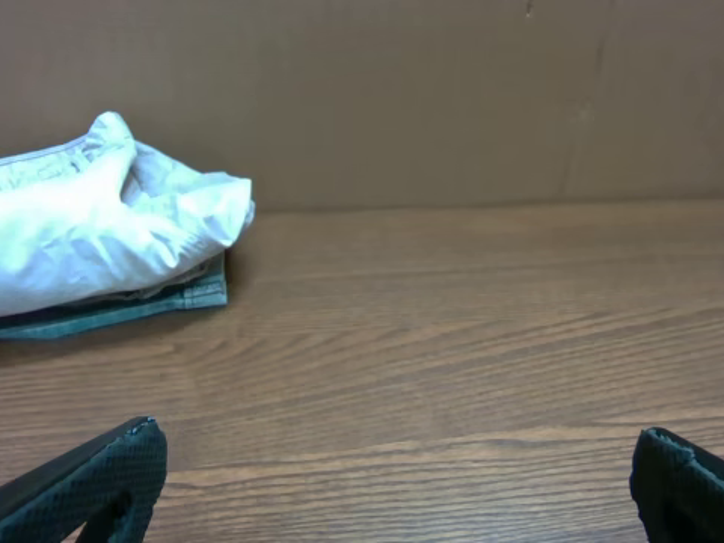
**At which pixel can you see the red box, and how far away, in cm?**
Not found

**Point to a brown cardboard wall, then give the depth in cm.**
<524, 91>, 57 cm

